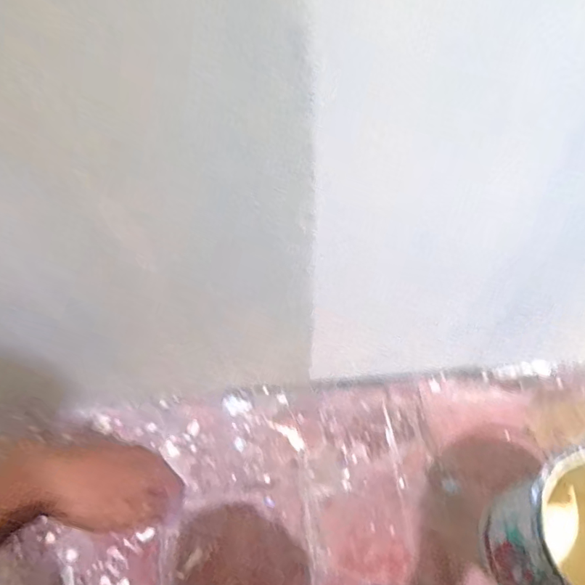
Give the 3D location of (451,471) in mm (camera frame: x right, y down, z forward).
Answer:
(238, 267, 681)

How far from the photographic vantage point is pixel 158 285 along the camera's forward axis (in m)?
0.61

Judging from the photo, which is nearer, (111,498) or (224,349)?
(111,498)

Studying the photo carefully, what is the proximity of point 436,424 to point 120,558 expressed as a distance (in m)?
0.49

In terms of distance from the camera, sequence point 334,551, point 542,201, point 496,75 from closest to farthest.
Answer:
point 496,75 < point 542,201 < point 334,551

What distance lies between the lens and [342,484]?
0.67 meters

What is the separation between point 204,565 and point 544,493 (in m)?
0.44

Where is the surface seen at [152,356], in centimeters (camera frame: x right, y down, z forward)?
(-19.6, 9.4, 69.7)

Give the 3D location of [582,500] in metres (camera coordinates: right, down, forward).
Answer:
(0.399, 0.284, 0.608)

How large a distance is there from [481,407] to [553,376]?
0.452ft

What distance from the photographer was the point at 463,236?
0.51 meters

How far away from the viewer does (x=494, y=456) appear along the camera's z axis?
0.69 m

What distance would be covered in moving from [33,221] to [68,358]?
0.24 metres

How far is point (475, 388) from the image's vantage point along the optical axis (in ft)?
2.48

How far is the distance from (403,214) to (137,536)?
53.1 cm

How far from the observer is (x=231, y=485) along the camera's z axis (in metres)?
0.67

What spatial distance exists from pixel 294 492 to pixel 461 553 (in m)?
0.25

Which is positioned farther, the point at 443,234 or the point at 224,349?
the point at 224,349

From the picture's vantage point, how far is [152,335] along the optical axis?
675 mm

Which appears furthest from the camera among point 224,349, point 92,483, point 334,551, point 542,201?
point 224,349

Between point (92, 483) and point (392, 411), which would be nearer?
point (92, 483)

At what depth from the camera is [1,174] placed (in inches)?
17.17

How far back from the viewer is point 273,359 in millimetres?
721
